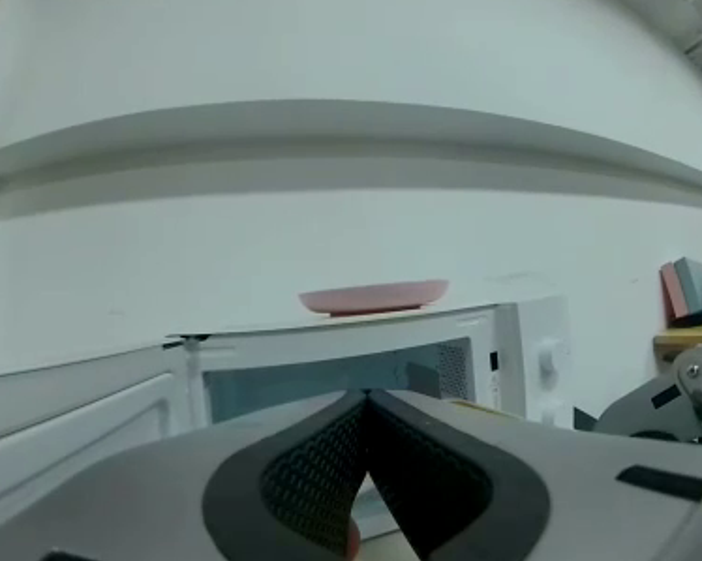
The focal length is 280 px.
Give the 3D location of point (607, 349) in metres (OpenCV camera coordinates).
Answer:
(0.909, 0.276, 0.796)

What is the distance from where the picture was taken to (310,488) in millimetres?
73

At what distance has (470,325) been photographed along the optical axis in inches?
12.16

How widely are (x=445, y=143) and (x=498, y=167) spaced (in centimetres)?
19.4

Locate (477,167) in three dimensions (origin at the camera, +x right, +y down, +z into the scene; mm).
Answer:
(391, -343, 778)

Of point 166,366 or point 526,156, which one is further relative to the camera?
point 526,156

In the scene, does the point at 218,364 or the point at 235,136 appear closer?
the point at 218,364

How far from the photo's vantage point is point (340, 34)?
1.893 ft

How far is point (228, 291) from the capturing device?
0.654 m

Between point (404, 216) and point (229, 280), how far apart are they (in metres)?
0.472

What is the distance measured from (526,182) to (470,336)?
0.766 metres

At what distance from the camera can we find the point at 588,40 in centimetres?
79.0

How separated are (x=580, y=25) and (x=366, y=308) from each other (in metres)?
1.747

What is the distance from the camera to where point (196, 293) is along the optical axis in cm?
64.2

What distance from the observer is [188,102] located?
0.513m

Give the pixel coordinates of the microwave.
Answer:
[329,370]

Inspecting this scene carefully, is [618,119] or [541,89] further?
[618,119]

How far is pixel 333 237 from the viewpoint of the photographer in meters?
0.698
